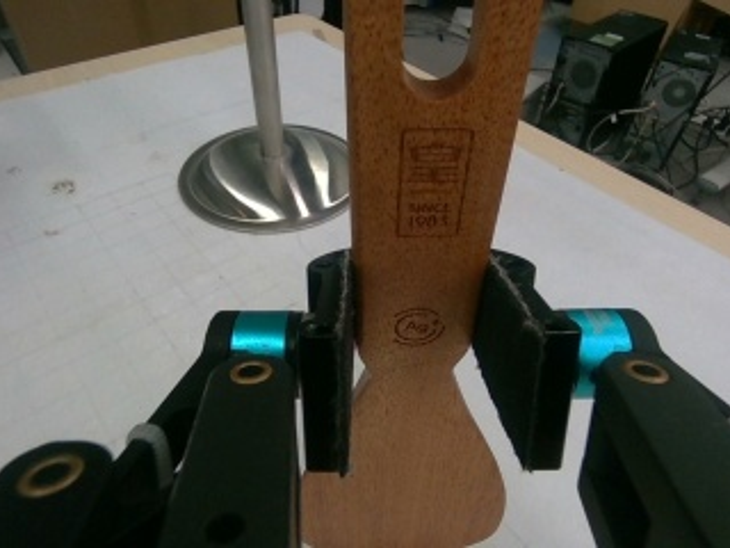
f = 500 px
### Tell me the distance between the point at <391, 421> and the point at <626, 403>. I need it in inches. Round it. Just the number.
2

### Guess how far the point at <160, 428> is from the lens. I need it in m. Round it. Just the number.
0.07

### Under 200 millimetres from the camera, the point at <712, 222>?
No

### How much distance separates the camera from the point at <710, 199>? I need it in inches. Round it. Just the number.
60

